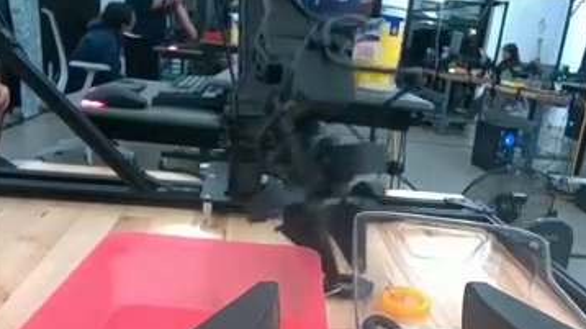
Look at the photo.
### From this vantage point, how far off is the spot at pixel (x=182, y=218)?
2.3 ft

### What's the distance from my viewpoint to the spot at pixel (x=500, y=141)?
14.4 ft

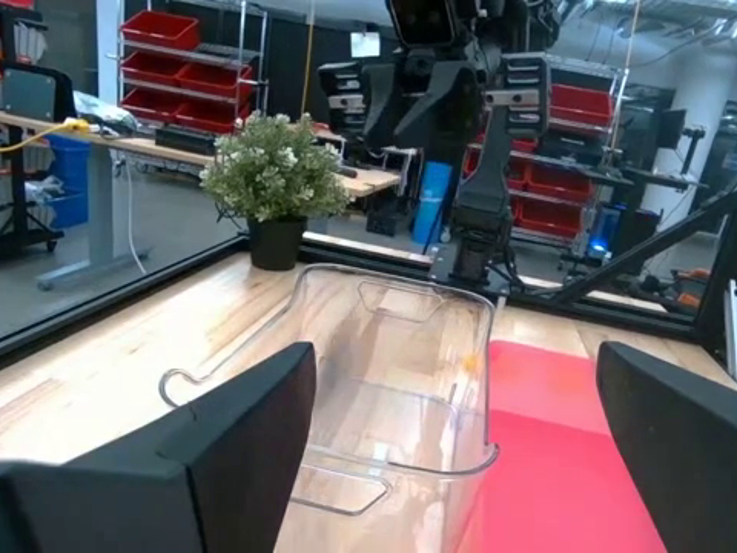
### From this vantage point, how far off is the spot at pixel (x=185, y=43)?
10.9 ft

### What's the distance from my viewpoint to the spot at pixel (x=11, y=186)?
9.5 ft

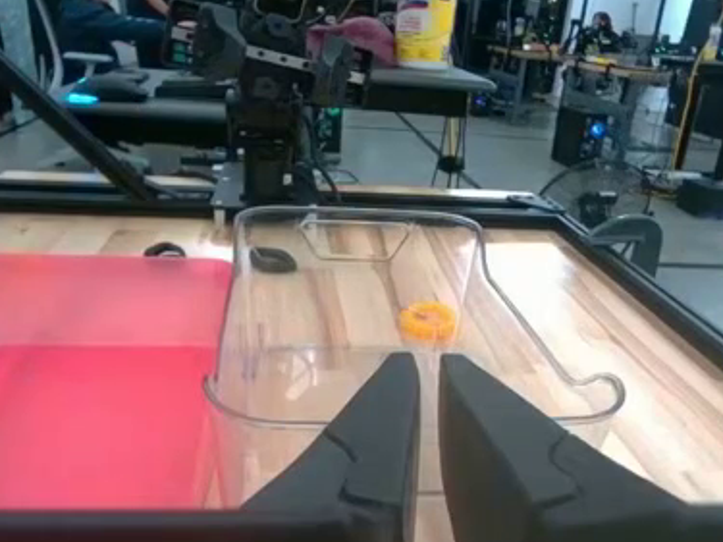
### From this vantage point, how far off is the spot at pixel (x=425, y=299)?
1.9 ft

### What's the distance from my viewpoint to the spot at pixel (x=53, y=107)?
2.2 ft

